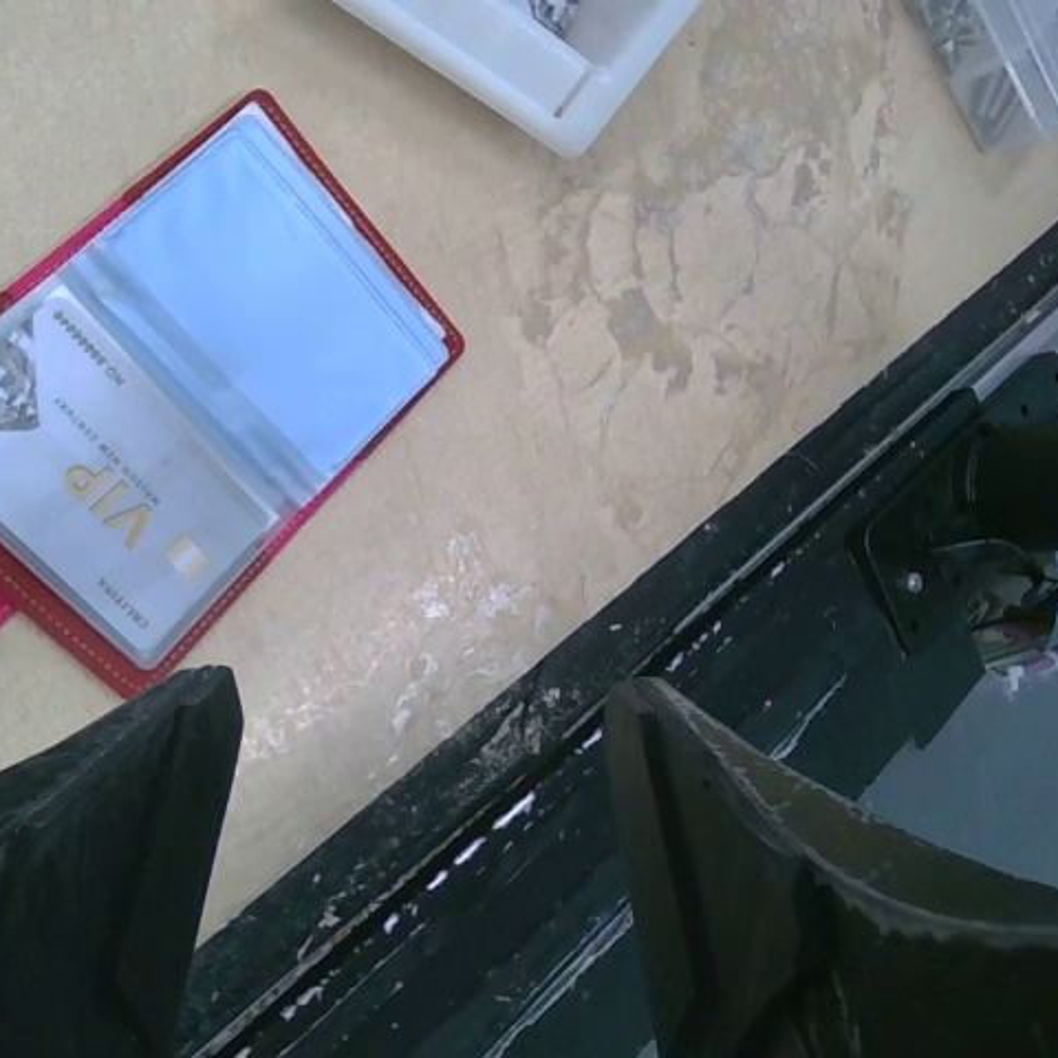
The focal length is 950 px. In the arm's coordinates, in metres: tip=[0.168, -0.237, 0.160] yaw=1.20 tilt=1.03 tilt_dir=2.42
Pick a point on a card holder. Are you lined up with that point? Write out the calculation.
Card holder: at (115, 439)
Spot straight below the gripper: (185, 658)
Error right in the image ≈ -0.024 m
Error up in the image ≈ 0.060 m
Image right, in the arm's axes = (cos(yaw), sin(yaw)) = (cos(1.20), sin(1.20)) = (0.362, 0.932)
Image up, in the arm's axes = (-sin(yaw), cos(yaw)) = (-0.932, 0.362)
Move = error right × image right + error up × image up = -0.024 × (0.362, 0.932) + 0.060 × (-0.932, 0.362) = (-0.065, -0.001) m
Target = tip + move = (0.168, -0.237) + (-0.065, -0.001) = (0.103, -0.238) m
Distance to move = √((-0.065)² + (-0.001)²) = 0.065 m
Lined up (within 0.02 m)? 0.065 ≥ 0.02, so no
